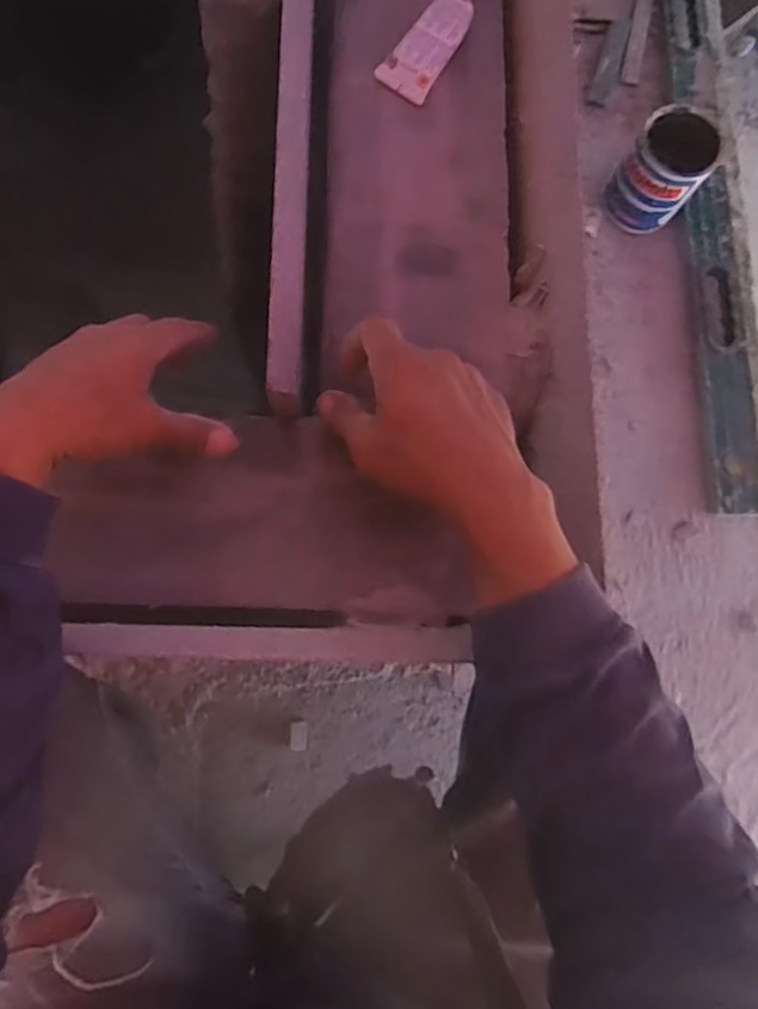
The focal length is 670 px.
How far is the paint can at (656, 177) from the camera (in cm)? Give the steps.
Opposite edges: (703, 111), (626, 232)
Actual span ≈ 18.3 cm
Span in pixels = √((703 − 626)² + (232 − 111)²) = 143 px
Distance = focal length × actual span / span in pixels = 670 × 18.3 / 143 = 85.7 cm
